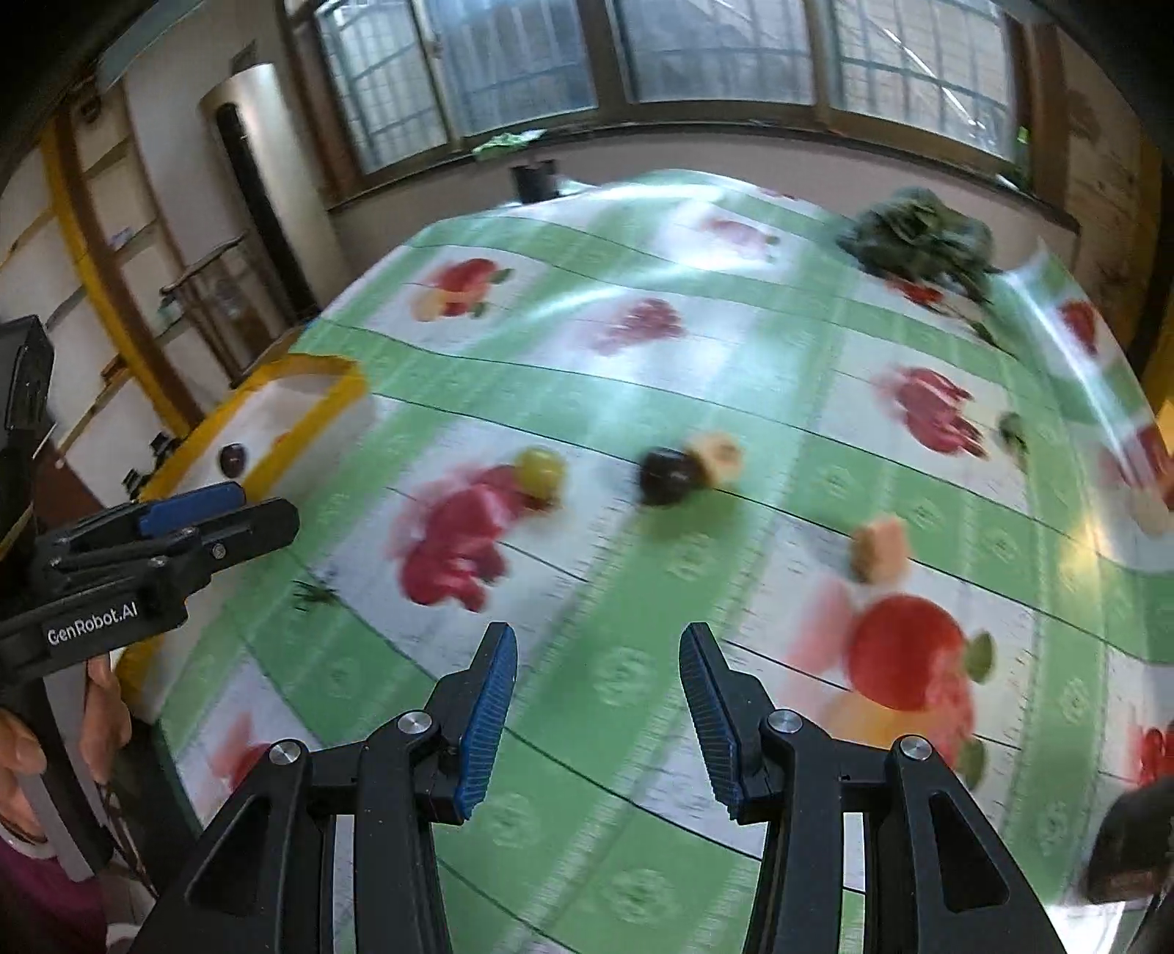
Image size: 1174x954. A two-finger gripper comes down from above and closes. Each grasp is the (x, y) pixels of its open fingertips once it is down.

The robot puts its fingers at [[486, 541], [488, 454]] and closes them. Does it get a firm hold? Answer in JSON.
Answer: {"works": false, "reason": "misses"}

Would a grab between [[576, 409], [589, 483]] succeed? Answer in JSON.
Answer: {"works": false, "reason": "misses"}

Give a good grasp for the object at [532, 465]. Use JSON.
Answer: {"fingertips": [[500, 498], [585, 466]]}

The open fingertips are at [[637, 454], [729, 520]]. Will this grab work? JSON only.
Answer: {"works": true}

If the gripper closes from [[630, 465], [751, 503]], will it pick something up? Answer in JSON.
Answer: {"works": true}

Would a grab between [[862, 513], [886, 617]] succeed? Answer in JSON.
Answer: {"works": true}

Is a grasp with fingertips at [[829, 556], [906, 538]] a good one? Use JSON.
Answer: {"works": true}

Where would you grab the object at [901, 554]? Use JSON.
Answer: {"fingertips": [[835, 569], [913, 557]]}

